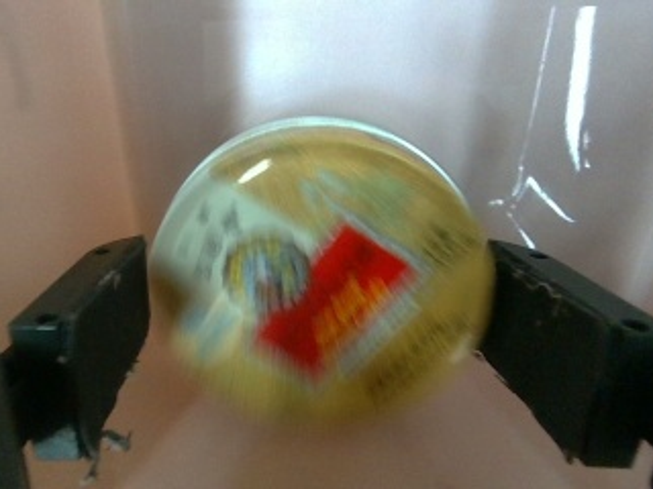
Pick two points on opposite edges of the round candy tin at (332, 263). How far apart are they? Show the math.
Real span ≈ 6.1 cm
Opposite edges: (168, 319), (472, 217)
Apparent span = √((472 - 168)² + (319 - 217)²) = 321 px
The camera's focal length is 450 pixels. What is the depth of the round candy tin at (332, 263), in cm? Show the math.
Distance from the camera = focal length × real span / apparent span = 450 × 6.1 / 321 = 8.6 cm
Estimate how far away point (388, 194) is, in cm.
7.6
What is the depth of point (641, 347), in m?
0.062
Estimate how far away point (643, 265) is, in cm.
11.7
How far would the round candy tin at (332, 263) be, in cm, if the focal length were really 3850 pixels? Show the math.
Distance from the camera = focal length × real span / apparent span = 3850 × 6.1 / 321 = 73.2 cm
